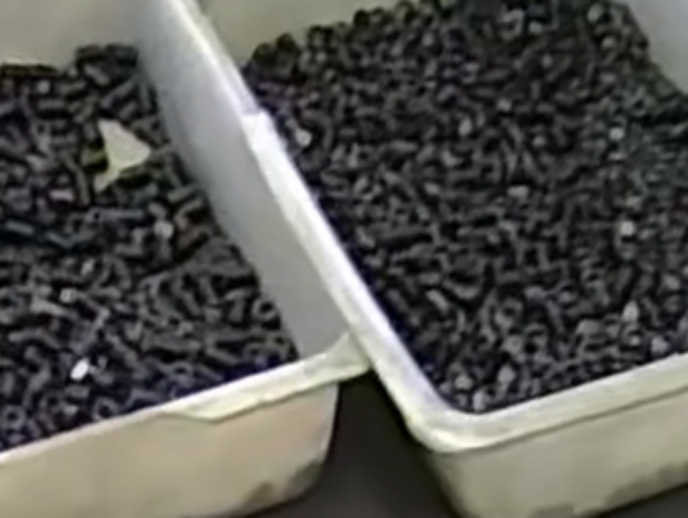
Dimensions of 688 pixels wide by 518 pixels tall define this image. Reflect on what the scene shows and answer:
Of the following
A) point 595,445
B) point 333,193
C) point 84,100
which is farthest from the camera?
point 84,100

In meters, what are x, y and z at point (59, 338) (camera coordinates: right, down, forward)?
(-0.066, 0.019, 0.376)

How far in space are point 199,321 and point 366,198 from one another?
50mm

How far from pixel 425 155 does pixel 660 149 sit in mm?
63

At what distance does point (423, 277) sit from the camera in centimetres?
37.1

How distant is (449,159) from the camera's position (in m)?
0.406

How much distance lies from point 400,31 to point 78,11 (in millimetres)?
91

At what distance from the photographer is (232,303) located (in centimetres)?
38.2

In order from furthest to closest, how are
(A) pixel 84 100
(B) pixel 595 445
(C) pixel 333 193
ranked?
(A) pixel 84 100
(C) pixel 333 193
(B) pixel 595 445

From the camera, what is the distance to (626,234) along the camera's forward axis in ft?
1.256

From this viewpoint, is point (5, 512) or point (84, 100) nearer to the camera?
point (5, 512)

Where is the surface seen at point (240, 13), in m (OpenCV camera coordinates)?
(-0.028, -0.066, 0.441)

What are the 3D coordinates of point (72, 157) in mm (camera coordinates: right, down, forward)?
(-74, -27, 446)

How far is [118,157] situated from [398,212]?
3.89 inches

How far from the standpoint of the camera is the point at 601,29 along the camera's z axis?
1.451 ft

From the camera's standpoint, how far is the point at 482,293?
36.7 centimetres

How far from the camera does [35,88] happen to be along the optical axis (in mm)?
461

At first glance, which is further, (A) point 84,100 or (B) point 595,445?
(A) point 84,100

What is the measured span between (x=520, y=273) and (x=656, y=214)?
40 millimetres

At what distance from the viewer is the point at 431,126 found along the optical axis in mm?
414

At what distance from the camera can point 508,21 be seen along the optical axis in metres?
0.444

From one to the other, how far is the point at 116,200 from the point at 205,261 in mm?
44
